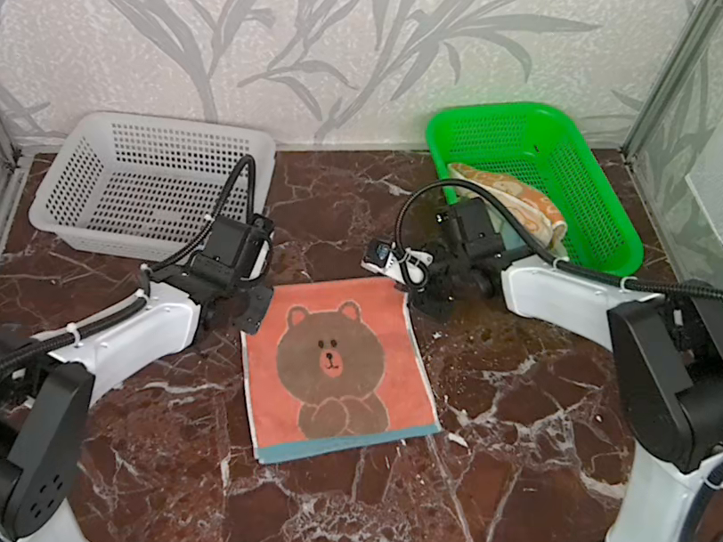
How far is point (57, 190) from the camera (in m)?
1.068
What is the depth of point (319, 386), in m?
0.931
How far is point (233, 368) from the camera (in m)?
0.960
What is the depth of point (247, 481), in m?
0.857
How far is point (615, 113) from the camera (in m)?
1.227
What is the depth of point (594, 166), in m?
1.089
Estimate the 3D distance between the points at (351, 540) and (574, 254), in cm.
58.3
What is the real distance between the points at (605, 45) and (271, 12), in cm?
57.1
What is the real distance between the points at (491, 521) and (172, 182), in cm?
74.1
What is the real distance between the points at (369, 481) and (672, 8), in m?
0.877
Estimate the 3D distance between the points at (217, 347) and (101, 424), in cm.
19.3
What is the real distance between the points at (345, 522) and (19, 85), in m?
0.893
